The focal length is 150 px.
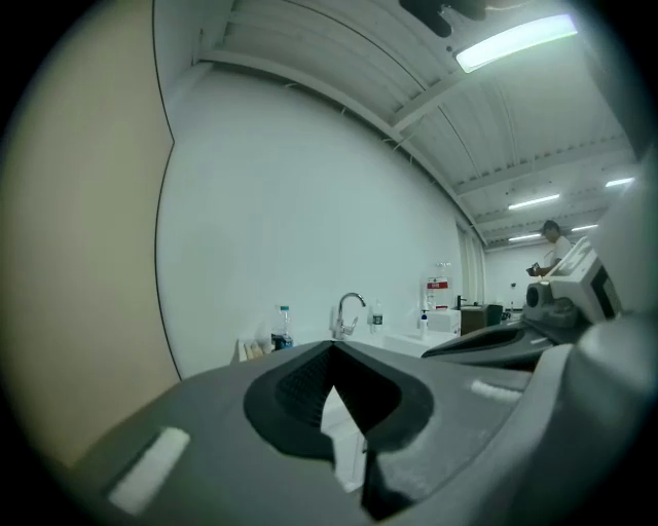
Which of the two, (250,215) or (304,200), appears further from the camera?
(304,200)

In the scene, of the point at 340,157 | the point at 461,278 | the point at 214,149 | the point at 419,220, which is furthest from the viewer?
the point at 461,278

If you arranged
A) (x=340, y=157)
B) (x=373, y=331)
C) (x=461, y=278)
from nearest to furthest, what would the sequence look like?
(x=373, y=331) → (x=340, y=157) → (x=461, y=278)

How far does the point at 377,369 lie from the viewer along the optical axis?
0.066 m

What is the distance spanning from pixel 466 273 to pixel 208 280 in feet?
14.767

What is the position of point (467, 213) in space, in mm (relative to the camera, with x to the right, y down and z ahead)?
(3253, -1182, 2894)

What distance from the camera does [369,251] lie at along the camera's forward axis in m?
1.091

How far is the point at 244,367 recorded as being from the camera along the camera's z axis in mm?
64

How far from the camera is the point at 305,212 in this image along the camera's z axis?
34.03 inches

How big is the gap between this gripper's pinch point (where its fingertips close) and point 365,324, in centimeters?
97.3

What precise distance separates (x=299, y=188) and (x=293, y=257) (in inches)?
16.57

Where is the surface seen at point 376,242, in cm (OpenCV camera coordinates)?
(35.2, -15.0, 114.6)

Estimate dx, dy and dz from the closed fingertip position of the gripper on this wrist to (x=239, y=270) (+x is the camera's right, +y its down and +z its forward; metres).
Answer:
(-0.423, -0.017, 0.535)

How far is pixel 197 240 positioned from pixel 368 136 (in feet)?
5.891

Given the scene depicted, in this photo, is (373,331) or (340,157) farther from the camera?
(340,157)

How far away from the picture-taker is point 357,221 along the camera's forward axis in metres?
1.067

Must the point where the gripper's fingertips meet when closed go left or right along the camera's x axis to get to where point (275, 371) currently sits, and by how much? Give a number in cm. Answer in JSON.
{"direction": "left", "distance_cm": 3.5}

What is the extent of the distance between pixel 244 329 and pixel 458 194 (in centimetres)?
369.4

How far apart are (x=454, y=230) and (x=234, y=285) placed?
3.422 m

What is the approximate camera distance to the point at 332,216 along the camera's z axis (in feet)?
3.152

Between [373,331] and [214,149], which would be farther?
[373,331]

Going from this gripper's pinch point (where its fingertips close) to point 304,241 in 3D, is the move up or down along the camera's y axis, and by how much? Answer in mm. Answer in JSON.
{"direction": "up", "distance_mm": 167}

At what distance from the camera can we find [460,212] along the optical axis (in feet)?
9.665

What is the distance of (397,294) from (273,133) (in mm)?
1503

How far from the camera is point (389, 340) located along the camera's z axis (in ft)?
2.881

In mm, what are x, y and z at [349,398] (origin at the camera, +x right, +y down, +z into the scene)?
(13, 93, 86)

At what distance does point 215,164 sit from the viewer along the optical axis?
0.617m
